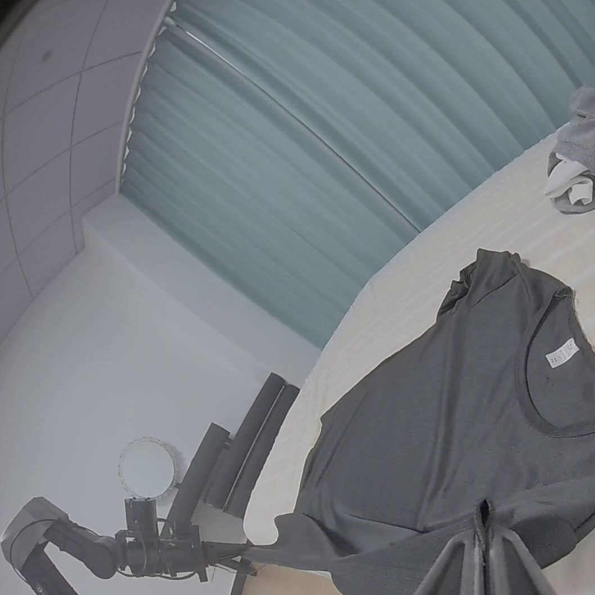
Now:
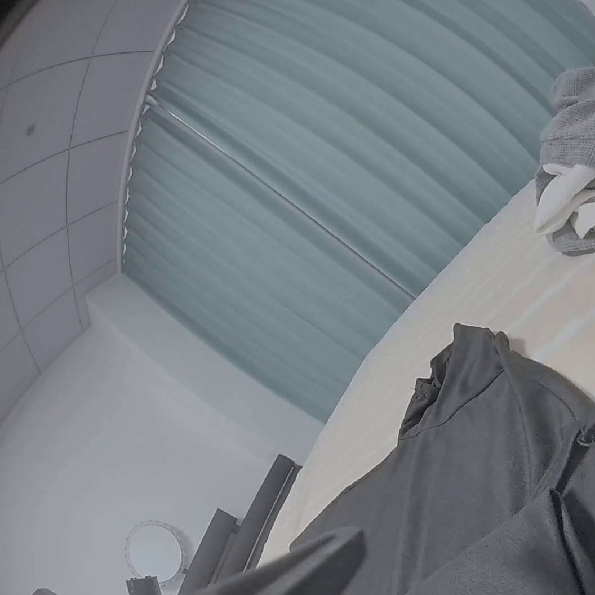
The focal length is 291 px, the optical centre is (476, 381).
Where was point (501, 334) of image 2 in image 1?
[516, 255]
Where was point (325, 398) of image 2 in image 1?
[320, 322]
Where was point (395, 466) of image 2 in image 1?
[432, 338]
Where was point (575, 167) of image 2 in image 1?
[574, 162]
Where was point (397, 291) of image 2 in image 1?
[403, 222]
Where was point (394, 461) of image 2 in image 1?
[432, 334]
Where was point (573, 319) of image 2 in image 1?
[559, 250]
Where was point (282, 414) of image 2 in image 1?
[275, 335]
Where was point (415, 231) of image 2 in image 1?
[427, 167]
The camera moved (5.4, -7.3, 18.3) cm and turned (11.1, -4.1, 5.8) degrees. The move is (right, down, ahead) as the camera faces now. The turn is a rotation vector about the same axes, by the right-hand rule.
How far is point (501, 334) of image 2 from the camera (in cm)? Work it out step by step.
In image 1: (516, 255)
Lens distortion: too large to triangulate
Estimated depth ≈ 25.9 cm
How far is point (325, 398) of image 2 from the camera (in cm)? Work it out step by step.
In image 1: (320, 322)
Lens distortion: too large to triangulate
Estimated depth ≈ 235.0 cm
